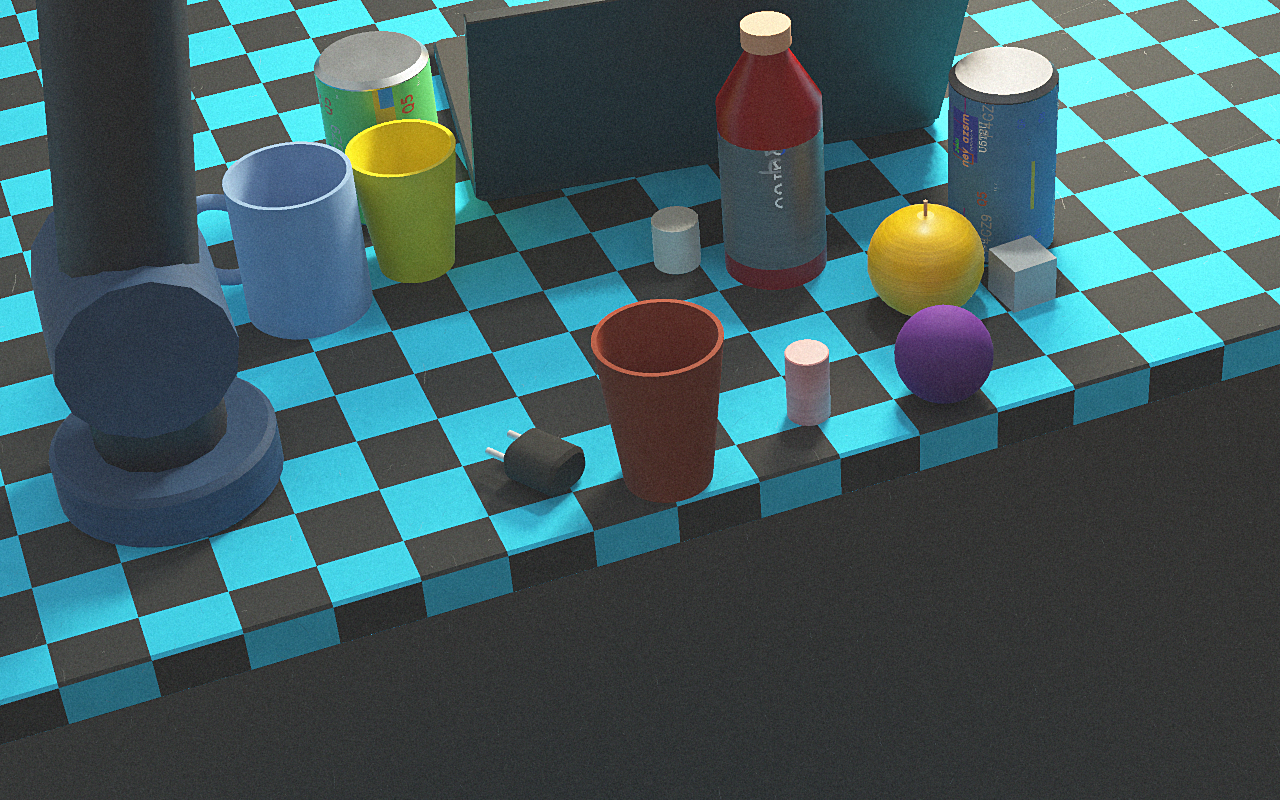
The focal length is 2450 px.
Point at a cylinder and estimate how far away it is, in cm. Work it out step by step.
Position in the image: (676, 240)
Opposite edges: (673, 206), (678, 273)
Apparent span = sqrt((678 - 673)^2 + (273 - 206)^2) = 67 px
Actual span: about 4.2 cm
Distance from the camera = focal length * actual span / apparent span = 2450 * 4.2 / 67 = 153.6 cm
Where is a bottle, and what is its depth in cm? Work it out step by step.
Position in the image: (771, 161)
Opposite edges: (718, 152), (823, 148)
Apparent span = sqrt((823 - 718)^2 + (152 - 148)^2) = 105 px
Actual span: about 6.3 cm
Distance from the camera = focal length * actual span / apparent span = 2450 * 6.3 / 105 = 147.0 cm
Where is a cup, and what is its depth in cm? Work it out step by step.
Position in the image: (407, 196)
Opposite edges: (400, 120), (400, 281)
Apparent span = 281 - 120 = 161 px
Actual span: about 10.2 cm
Distance from the camera = focal length * actual span / apparent span = 2450 * 10.2 / 161 = 155.2 cm
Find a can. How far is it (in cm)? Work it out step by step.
Position in the image: (1003, 144)
Opposite edges: (1003, 47), (1003, 243)
Apparent span = 243 - 47 = 196 px
Actual span: about 11.9 cm
Distance from the camera = focal length * actual span / apparent span = 2450 * 11.9 / 196 = 148.8 cm
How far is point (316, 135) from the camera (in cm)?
171.5
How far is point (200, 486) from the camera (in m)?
1.347
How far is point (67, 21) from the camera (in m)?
1.206
